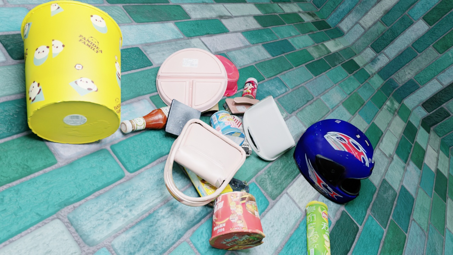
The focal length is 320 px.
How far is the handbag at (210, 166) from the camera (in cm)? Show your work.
Edges: (221, 133), (177, 200)
True size across the view ≈ 20.8 cm
Apparent size = √((221 - 177)² + (200 - 133)²) = 80 px
Distance from the camera = focal length · true size / apparent size = 320 · 20.8 / 80 = 83.2 cm
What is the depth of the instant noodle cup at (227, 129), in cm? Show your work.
Edges: (210, 116), (245, 139)
True size across the view ≈ 13.2 cm
Apparent size = √((245 - 210)² + (139 - 116)²) = 42 px
Distance from the camera = focal length · true size / apparent size = 320 · 13.2 / 42 = 100.6 cm
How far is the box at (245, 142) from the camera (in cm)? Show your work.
Edges: (234, 115), (249, 156)
True size across the view ≈ 14.9 cm
Apparent size = √((249 - 234)² + (156 - 115)²) = 44 px
Distance from the camera = focal length · true size / apparent size = 320 · 14.9 / 44 = 108.4 cm
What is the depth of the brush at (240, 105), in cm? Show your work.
Edges: (226, 103), (259, 101)
True size across the view ≈ 12.3 cm
Apparent size = √((259 - 226)² + (103 - 101)²) = 33 px
Distance from the camera = focal length · true size / apparent size = 320 · 12.3 / 33 = 119.3 cm
